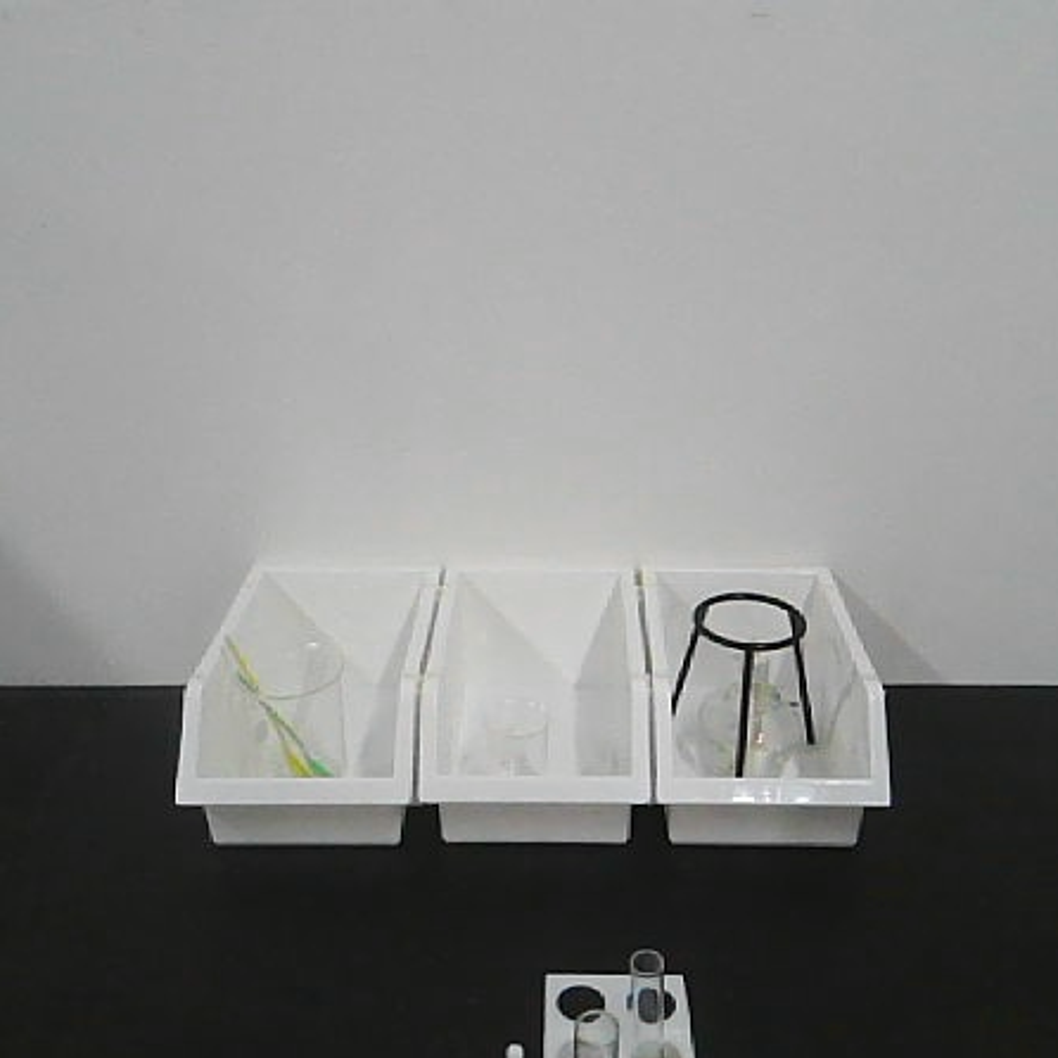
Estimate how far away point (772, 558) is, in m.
0.95
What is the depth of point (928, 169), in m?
0.83
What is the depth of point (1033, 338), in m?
0.89
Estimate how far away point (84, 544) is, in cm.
95.7
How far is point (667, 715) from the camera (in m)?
0.79
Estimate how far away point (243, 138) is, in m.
0.82
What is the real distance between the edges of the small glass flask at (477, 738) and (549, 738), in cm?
5.7
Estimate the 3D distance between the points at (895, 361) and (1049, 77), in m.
0.22
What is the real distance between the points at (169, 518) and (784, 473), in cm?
49.3
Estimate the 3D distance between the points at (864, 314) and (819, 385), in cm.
6.1
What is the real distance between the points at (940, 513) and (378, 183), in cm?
50.4
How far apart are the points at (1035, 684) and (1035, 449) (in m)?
0.21
